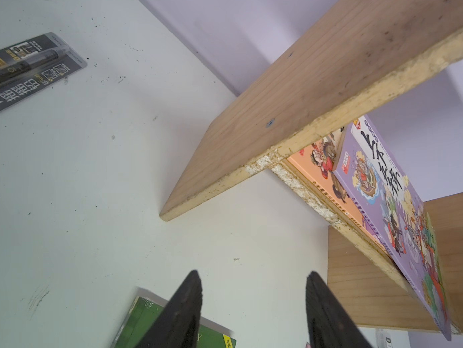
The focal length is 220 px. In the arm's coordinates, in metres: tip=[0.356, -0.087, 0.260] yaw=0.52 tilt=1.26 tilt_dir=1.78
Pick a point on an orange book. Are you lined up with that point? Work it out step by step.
Orange book: at (315, 159)
Where the gripper would land if lowered straight down: (93, 315)
Offset right in the image ≈ 0.078 m
Offset up in the image ≈ 0.100 m
Image right, in the arm's axes = (cos(yaw), sin(yaw)) = (cos(0.52), sin(0.52)) = (0.868, 0.497)
Image up, in the arm's axes = (-sin(yaw), cos(yaw)) = (-0.497, 0.868)
Move = offset right * image right + offset up * image up = 0.078 * (0.868, 0.497) + 0.100 * (-0.497, 0.868) = (0.018, 0.126) m
New position = tip + move = (0.356, -0.087) + (0.018, 0.126) = (0.374, 0.039) m
Length of the move = sqrt(0.018^2 + 0.126^2) = 0.127 m
Lined up (within 0.02 m)? 0.127 >= 0.02, so no
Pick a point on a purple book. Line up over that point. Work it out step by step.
Purple book: at (368, 173)
Where the gripper would land if lowered straight down: (93, 315)
Offset right in the image ≈ 0.176 m
Offset up in the image ≈ 0.124 m
Image right, in the arm's axes = (cos(yaw), sin(yaw)) = (cos(0.52), sin(0.52)) = (0.868, 0.497)
Image up, in the arm's axes = (-sin(yaw), cos(yaw)) = (-0.497, 0.868)
Move = offset right * image right + offset up * image up = 0.176 * (0.868, 0.497) + 0.124 * (-0.497, 0.868) = (0.091, 0.195) m
New position = tip + move = (0.356, -0.087) + (0.091, 0.195) = (0.447, 0.108) m
Length of the move = sqrt(0.091^2 + 0.195^2) = 0.215 m
Lined up before the move (within 0.02 m)? 0.215 >= 0.02, so no
